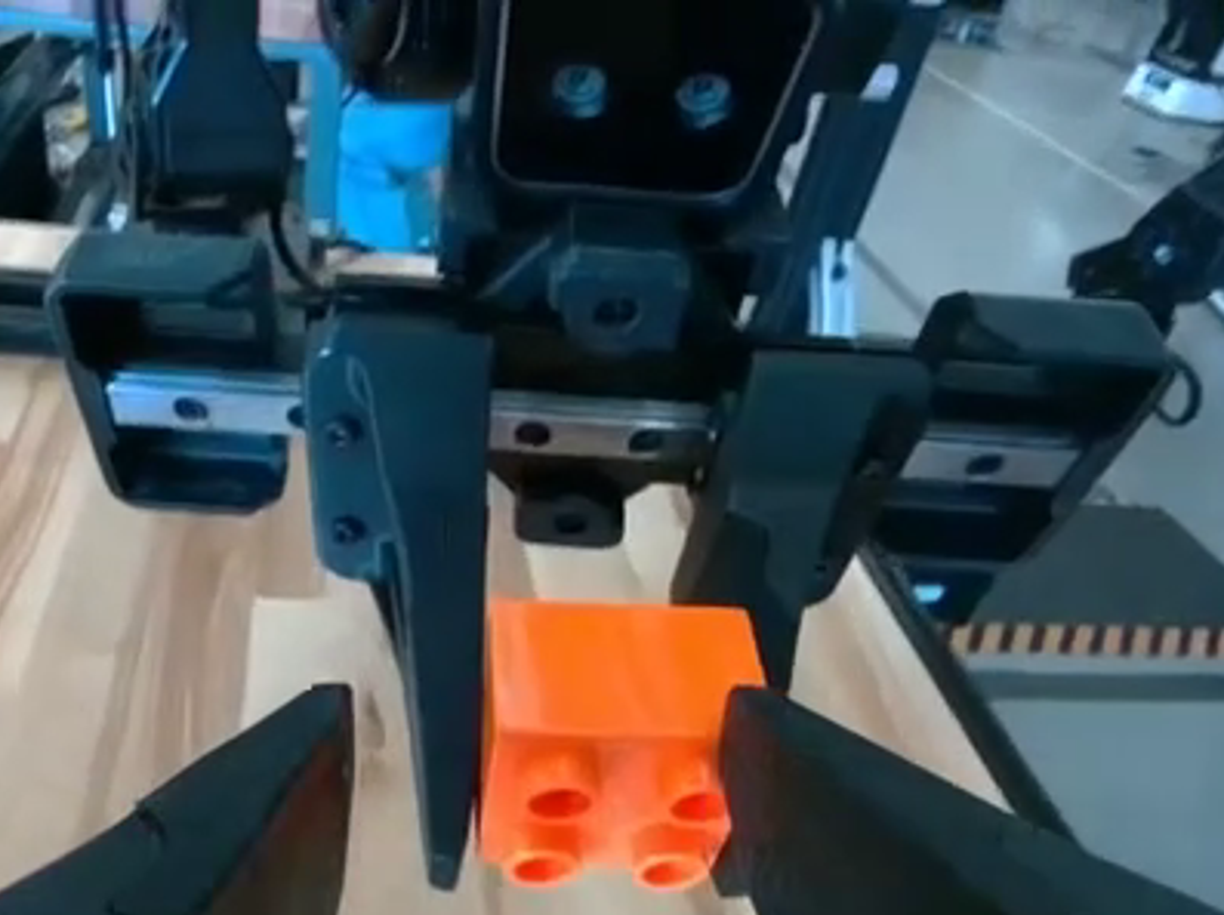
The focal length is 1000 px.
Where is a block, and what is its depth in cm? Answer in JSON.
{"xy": [615, 740], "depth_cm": 11.7}
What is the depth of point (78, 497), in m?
0.492
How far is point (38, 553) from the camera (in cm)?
45.9
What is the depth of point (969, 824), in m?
0.074
